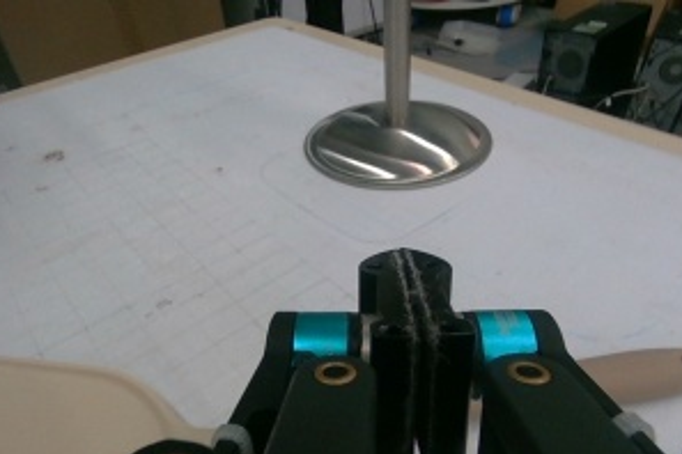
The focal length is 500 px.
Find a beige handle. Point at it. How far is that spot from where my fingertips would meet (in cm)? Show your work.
Where the fingertips would meet: pixel (388, 303), depth ≈ 11.2 cm
Beige handle: pixel (641, 374), depth ≈ 20.2 cm
Forward = object depth - fingertip depth = 20.2 - 11.2 = 9.0 cm
Right of the fingertips ≈ 11.0 cm
Down from the fingertips ≈ 3.4 cm
Distance = sqrt(forward^2 + right^2 + down^2) = sqrt(9.0^2 + 11.0^2 + 3.4^2) = 14.6 cm
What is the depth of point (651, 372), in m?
0.203
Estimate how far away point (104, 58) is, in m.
1.771
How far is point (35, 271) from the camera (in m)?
0.305
